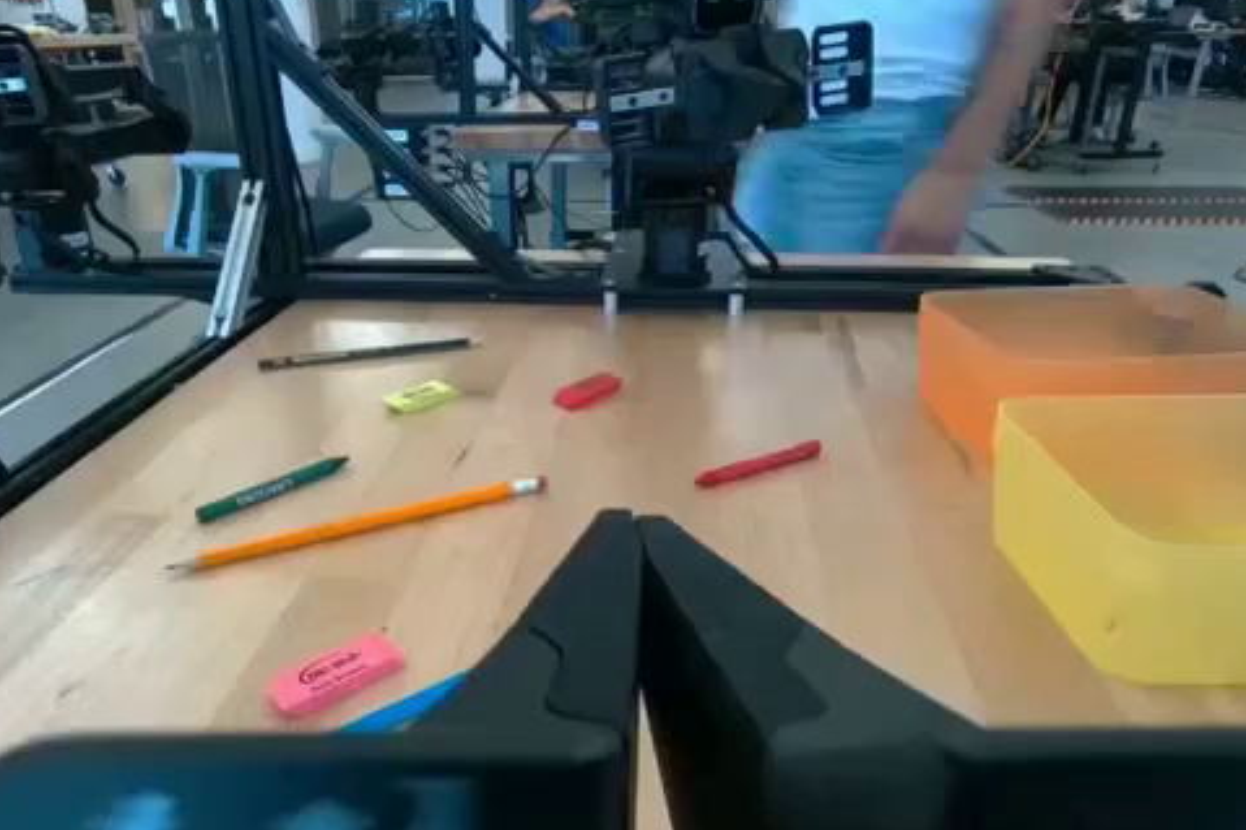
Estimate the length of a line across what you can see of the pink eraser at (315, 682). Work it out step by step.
True span ≈ 4.9 cm
Opposite edges: (273, 704), (394, 644)
Span in the image = √((394 - 273)² + (704 - 644)²) = 135 px
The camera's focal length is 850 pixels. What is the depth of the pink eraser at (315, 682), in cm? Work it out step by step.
Depth = focal length · true span / span in the image = 850 · 4.9 / 135 = 30.9 cm
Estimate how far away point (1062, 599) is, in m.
0.345
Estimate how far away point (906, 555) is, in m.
0.397
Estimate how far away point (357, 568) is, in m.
0.394
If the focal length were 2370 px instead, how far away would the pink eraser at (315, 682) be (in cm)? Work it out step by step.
Depth = focal length · true span / span in the image = 2370 · 4.9 / 135 = 86.0 cm
